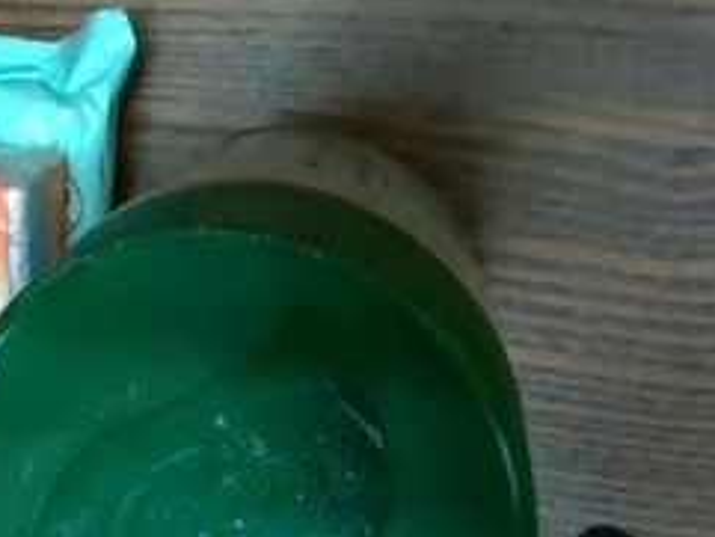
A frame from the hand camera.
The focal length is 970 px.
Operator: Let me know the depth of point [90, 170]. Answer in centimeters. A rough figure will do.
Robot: Approximately 16 cm.
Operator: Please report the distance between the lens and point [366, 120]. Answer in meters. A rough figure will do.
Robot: Approximately 0.18 m.
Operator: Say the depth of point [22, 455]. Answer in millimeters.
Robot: Approximately 104 mm.
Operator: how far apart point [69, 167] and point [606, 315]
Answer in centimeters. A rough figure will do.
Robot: Approximately 10 cm.
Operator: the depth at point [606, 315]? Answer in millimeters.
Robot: Approximately 184 mm.
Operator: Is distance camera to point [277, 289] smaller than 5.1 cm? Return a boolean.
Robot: False
